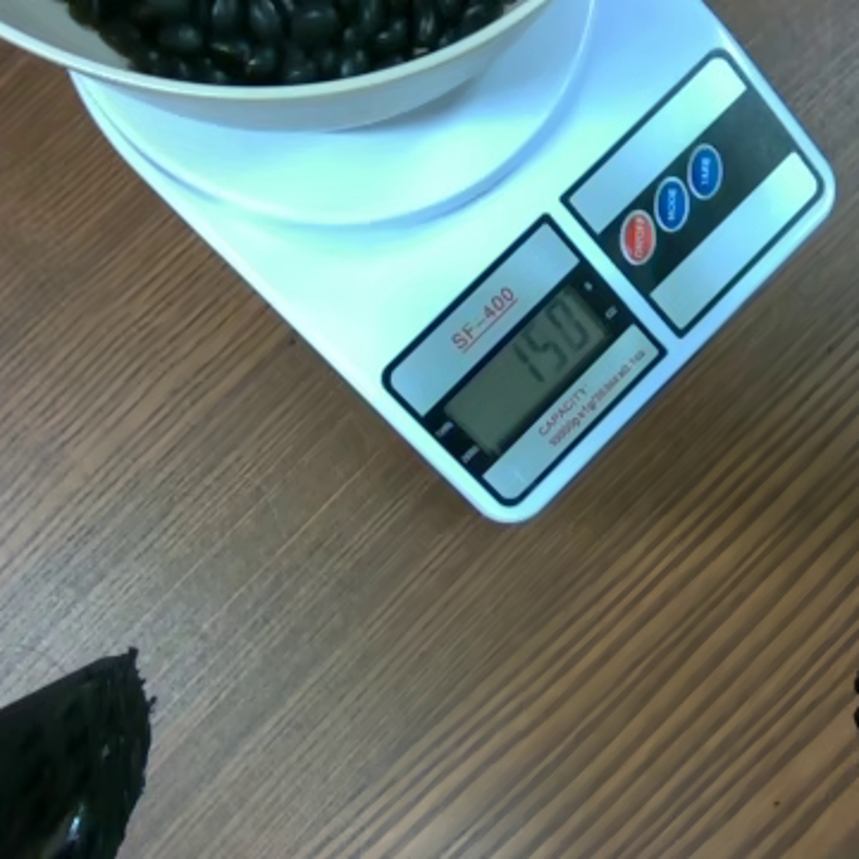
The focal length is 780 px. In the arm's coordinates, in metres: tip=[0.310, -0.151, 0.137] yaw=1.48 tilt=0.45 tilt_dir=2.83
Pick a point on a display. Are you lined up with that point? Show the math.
Display: at (540, 359)
Where the gripper would land: (470, 529)
Gap right in the image ≈ 0.019 m
Gap up in the image ≈ 0.053 m
Image right, in the arm's axes = (cos(yaw), sin(yaw)) = (cos(1.48), sin(1.48)) = (0.091, 0.996)
Image up, in the arm's axes = (-sin(yaw), cos(yaw)) = (-0.996, 0.091)
Move = gap right · image right + gap up · image up = 0.019 · (0.091, 0.996) + 0.053 · (-0.996, 0.091) = (-0.051, 0.024) m
Target = tip + move = (0.310, -0.151) + (-0.051, 0.024) = (0.259, -0.127) m
Distance to move = √((-0.051)² + 0.024²) = 0.056 m
Lined up (within 0.02 m)? 0.056 ≥ 0.02, so no
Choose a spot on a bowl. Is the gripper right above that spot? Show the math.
Bowl: at (328, 106)
Where the gripper would land: (470, 529)
Gap right in the image ≈ -0.032 m
Gap up in the image ≈ 0.093 m
Image right, in the arm's axes = (cos(yaw), sin(yaw)) = (cos(1.48), sin(1.48)) = (0.091, 0.996)
Image up, in the arm's axes = (-sin(yaw), cos(yaw)) = (-0.996, 0.091)
Move = gap right · image right + gap up · image up = -0.032 · (0.091, 0.996) + 0.093 · (-0.996, 0.091) = (-0.096, -0.023) m
Target = tip + move = (0.310, -0.151) + (-0.096, -0.023) = (0.214, -0.174) m
Distance to move = √((-0.096)² + (-0.023)²) = 0.099 m
Lined up (within 0.02 m)? 0.099 ≥ 0.02, so no
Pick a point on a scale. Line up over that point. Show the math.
Scale: at (509, 246)
Where the gripper would land: (470, 529)
Gap right in the image ≈ 0.009 m
Gap up in the image ≈ 0.084 m
Image right, in the arm's axes = (cos(yaw), sin(yaw)) = (cos(1.48), sin(1.48)) = (0.091, 0.996)
Image up, in the arm's axes = (-sin(yaw), cos(yaw)) = (-0.996, 0.091)
Move = gap right · image right + gap up · image up = 0.009 · (0.091, 0.996) + 0.084 · (-0.996, 0.091) = (-0.083, 0.017) m
Target = tip + move = (0.310, -0.151) + (-0.083, 0.017) = (0.227, -0.134) m
Distance to move = √((-0.083)² + 0.017²) = 0.085 m
Lined up before the move (within 0.02 m)? 0.085 ≥ 0.02, so no
